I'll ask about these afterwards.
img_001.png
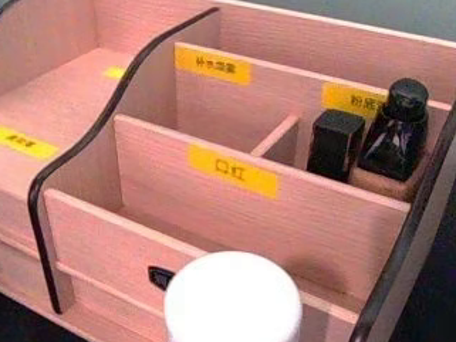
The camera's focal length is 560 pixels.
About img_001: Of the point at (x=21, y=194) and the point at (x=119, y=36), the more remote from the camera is the point at (x=119, y=36).
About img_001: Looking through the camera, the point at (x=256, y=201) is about 28 cm away.
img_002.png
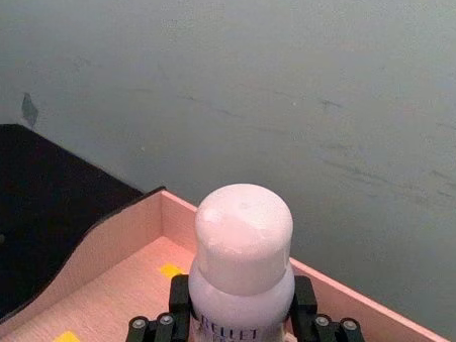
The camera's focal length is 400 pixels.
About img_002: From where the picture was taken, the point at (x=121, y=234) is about 36 cm away.
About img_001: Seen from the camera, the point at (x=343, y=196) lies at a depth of 25 cm.
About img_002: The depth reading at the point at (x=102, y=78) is 58 cm.
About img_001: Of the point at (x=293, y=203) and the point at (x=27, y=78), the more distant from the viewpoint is the point at (x=27, y=78).
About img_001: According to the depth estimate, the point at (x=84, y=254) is 28 cm from the camera.
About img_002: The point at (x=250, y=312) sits 14 cm from the camera.
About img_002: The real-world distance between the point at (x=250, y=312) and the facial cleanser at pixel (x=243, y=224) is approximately 3 cm.
